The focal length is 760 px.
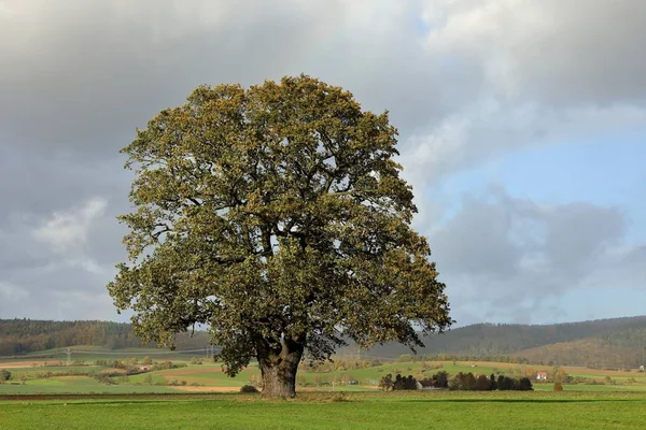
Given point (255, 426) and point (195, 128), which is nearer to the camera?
point (255, 426)

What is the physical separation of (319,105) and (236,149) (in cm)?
710

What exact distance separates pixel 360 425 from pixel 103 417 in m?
14.4

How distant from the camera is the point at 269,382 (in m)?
55.7

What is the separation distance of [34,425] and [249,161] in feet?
74.2

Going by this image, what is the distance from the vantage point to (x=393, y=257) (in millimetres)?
52500

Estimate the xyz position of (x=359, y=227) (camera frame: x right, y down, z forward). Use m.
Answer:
(2.43, 0.83, 50.94)

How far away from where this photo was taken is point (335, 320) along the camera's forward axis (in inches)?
1994

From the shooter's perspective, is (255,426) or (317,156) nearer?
(255,426)

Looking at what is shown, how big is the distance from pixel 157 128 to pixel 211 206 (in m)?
8.66

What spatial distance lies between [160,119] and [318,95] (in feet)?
39.5

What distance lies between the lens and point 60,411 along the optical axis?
47.0m

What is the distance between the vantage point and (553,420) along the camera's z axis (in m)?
41.5

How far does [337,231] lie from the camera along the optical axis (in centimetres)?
5047

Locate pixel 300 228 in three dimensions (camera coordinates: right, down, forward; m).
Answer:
(-1.55, 0.94, 53.16)

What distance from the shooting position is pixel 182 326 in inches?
2100

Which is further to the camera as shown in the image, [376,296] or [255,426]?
[376,296]

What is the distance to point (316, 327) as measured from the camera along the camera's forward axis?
52.1 meters

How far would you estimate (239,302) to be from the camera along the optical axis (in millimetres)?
48812

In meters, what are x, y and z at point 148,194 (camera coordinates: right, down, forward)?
(-12.30, -1.48, 53.22)

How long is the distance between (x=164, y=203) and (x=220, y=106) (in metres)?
8.02
